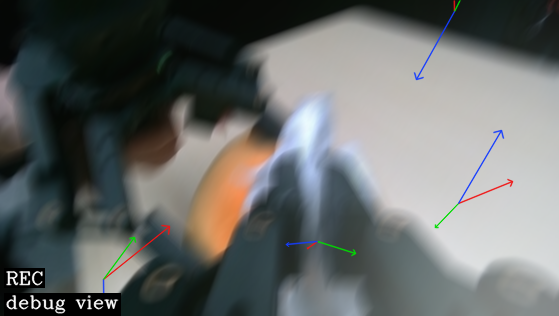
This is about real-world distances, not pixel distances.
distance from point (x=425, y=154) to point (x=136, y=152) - 0.273 metres
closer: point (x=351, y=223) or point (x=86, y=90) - point (x=351, y=223)
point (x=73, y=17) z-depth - 0.105 metres
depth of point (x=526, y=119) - 0.323 metres
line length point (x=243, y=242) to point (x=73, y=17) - 0.108 metres
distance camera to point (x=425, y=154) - 0.301 metres
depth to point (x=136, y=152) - 0.169 metres
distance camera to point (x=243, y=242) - 0.060 metres
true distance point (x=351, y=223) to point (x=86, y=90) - 0.126 metres
